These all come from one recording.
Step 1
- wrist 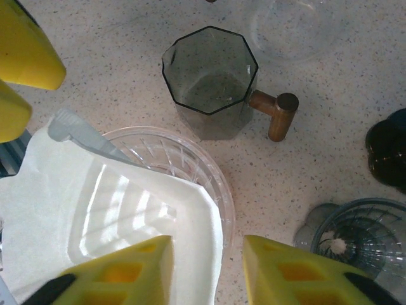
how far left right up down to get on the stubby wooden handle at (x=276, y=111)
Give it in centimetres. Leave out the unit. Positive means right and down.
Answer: [6.0, -1.1]
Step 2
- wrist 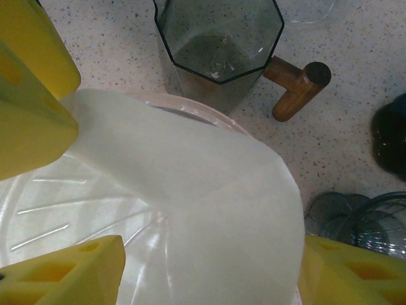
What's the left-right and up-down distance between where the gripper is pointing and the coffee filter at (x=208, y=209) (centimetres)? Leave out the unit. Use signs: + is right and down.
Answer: [0.0, -2.4]
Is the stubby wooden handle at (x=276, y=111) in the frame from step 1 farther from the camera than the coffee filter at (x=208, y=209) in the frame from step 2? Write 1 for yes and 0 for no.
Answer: 1
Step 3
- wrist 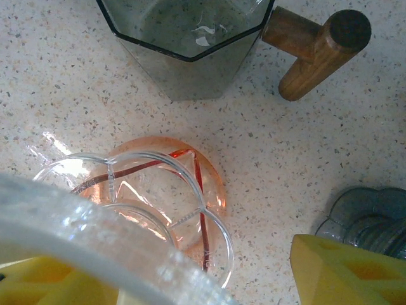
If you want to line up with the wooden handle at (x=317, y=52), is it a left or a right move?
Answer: right
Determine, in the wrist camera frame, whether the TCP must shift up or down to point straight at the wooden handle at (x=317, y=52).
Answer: up
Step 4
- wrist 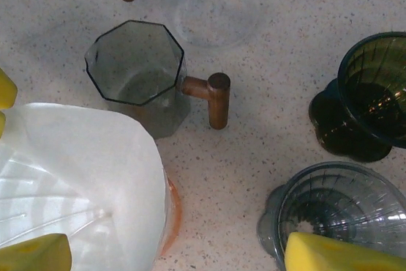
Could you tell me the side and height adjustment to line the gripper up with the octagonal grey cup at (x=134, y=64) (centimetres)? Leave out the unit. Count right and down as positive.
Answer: [-4.6, -0.6]
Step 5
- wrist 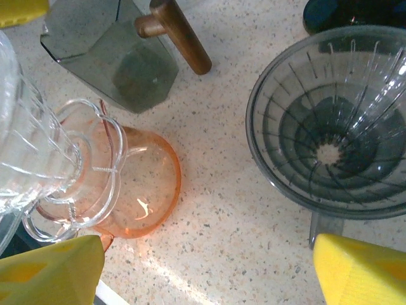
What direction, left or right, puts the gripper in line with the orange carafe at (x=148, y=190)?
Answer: left
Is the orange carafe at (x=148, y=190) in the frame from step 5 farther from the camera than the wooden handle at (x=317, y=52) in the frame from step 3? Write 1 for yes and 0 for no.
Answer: 1
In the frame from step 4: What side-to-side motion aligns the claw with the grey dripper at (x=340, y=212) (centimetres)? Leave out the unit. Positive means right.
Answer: 14.5
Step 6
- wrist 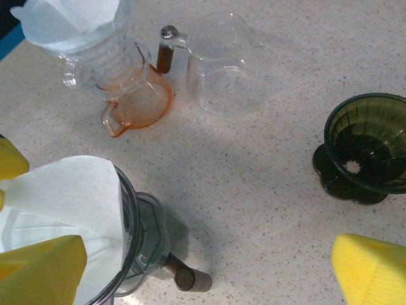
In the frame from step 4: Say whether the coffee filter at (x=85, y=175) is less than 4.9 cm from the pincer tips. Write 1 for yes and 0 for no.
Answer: 0
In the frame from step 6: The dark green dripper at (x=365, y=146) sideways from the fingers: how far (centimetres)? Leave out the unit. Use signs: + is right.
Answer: 18.8
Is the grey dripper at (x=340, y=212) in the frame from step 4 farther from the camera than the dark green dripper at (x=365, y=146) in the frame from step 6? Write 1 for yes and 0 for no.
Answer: 0
